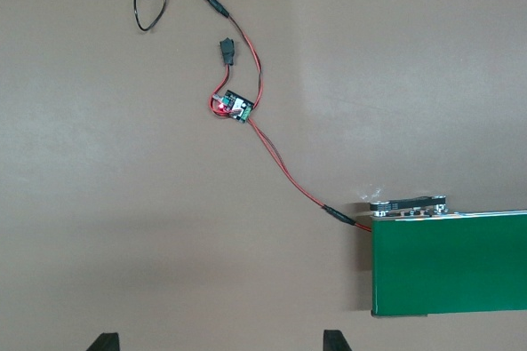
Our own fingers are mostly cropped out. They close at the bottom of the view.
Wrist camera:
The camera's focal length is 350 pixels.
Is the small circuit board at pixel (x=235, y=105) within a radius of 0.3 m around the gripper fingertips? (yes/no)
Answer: No.
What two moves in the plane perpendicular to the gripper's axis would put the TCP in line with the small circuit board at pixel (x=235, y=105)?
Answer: Left by 0.005 m, up by 0.193 m.
